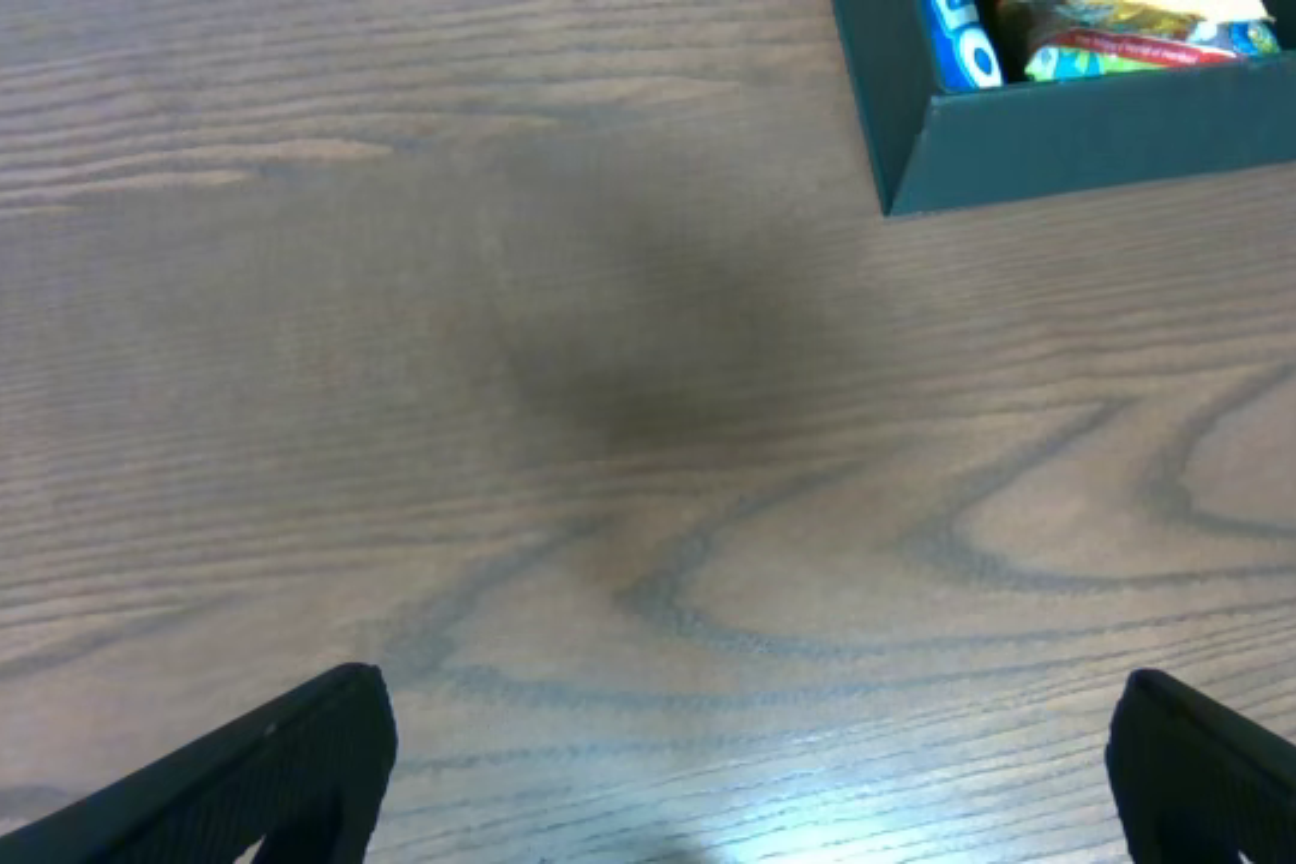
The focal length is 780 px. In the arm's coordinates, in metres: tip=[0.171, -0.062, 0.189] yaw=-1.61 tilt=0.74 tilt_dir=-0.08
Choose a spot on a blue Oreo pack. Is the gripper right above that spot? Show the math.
Blue Oreo pack: at (961, 39)
Where the gripper would land: (722, 676)
Gap right in the image ~ 0.091 m
Gap up in the image ~ 0.242 m
Image right, in the arm's axes = (cos(yaw), sin(yaw)) = (cos(-1.61), sin(-1.61)) = (-0.039, -0.999)
Image up, in the arm's axes = (-sin(yaw), cos(yaw)) = (0.999, -0.039)
Move = gap right * image right + gap up * image up = 0.091 * (-0.039, -0.999) + 0.242 * (0.999, -0.039) = (0.238, -0.100) m
Target = tip + move = (0.171, -0.062) + (0.238, -0.100) = (0.409, -0.162) m
Distance to move = sqrt(0.238**2 + (-0.100)**2) = 0.258 m
Lined up (within 0.02 m)? 0.258 >= 0.02, so no
